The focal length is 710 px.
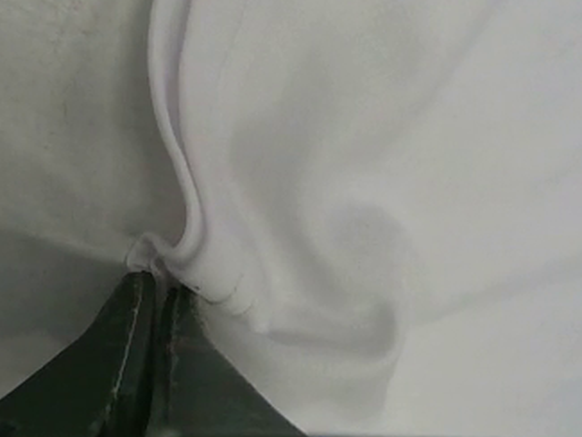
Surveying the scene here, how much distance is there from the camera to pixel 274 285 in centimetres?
16.7

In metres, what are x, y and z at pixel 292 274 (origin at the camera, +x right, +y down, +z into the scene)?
(0.000, 0.013, 0.168)

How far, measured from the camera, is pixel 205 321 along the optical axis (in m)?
0.16

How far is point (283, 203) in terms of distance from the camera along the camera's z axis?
0.16m

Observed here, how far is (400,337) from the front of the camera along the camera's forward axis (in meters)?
0.19

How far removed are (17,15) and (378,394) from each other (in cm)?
14.1

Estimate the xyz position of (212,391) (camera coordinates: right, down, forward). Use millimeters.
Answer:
(-10, 21, 87)

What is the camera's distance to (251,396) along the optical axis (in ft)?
0.28

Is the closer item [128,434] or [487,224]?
[128,434]

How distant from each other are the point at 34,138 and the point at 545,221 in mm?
151

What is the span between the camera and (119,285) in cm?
13.7

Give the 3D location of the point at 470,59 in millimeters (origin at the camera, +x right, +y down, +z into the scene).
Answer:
(42, -38, 176)

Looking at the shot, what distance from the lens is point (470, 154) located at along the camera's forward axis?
18.9 centimetres

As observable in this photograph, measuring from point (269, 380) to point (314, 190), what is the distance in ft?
0.16

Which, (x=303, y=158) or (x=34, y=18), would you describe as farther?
(x=303, y=158)

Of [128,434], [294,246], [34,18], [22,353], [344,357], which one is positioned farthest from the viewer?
[344,357]

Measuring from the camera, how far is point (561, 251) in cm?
22.4

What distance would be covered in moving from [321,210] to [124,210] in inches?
1.90

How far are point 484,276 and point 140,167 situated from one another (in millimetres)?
114

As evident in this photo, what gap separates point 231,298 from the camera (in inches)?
6.27

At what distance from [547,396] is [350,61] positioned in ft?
0.51

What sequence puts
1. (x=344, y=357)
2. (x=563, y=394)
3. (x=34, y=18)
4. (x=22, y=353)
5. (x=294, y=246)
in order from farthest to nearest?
1. (x=563, y=394)
2. (x=344, y=357)
3. (x=294, y=246)
4. (x=22, y=353)
5. (x=34, y=18)

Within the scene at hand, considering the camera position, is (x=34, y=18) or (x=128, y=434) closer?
(x=128, y=434)
